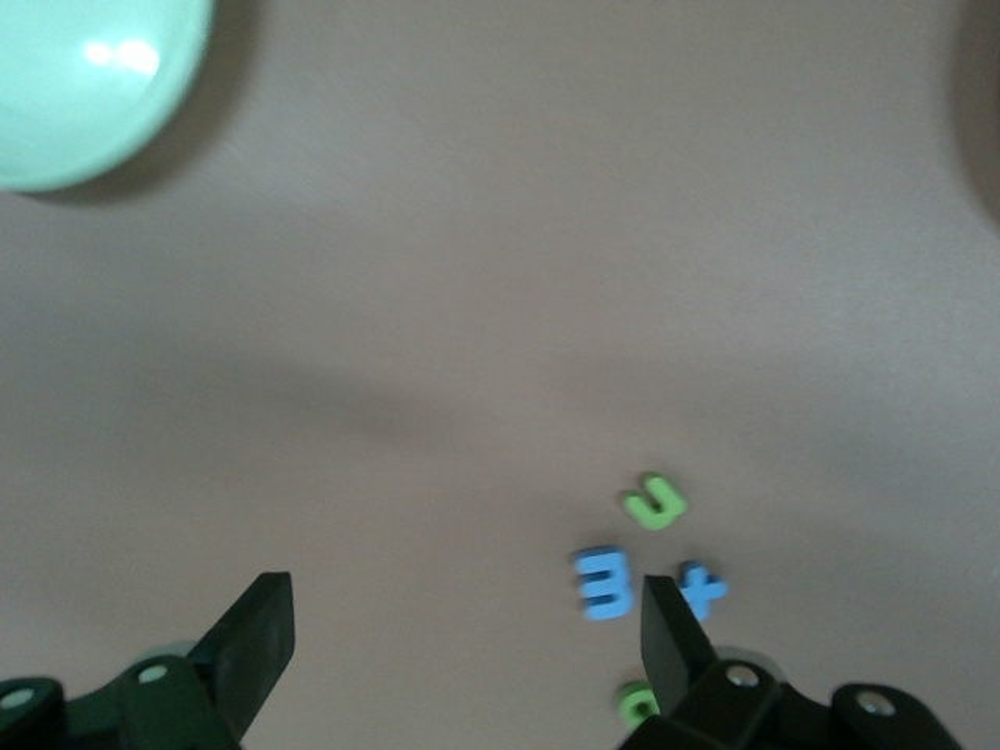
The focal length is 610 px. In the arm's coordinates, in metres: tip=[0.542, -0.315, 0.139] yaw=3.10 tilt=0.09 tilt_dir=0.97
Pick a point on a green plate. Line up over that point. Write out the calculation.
Green plate: pixel (96, 71)
Where the gripper would land: (498, 456)
Gap right in the picture ≈ -0.182 m
Gap up in the picture ≈ 0.188 m
Picture right, in the arm's axes = (cos(yaw), sin(yaw)) = (cos(3.10), sin(3.10)) = (-0.999, 0.042)
Picture up, in the arm's axes = (-sin(yaw), cos(yaw)) = (-0.042, -0.999)
Move = gap right × picture right + gap up × picture up = -0.182 × (-0.999, 0.042) + 0.188 × (-0.042, -0.999) = (0.174, -0.195) m
Goal = tip + move = (0.542, -0.315) + (0.174, -0.195) = (0.716, -0.510) m
Distance to move = √(0.174² + (-0.195)²) = 0.261 m
Lined up before the move (within 0.02 m)? 0.261 ≥ 0.02, so no
